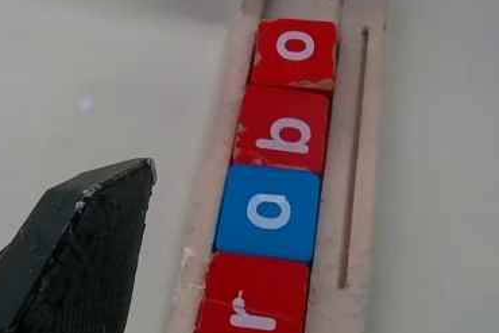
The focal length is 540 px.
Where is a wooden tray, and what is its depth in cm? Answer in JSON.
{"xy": [363, 258], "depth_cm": 17.1}
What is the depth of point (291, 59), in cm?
19.6
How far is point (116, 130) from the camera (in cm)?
19.5
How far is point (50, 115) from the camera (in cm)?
19.7
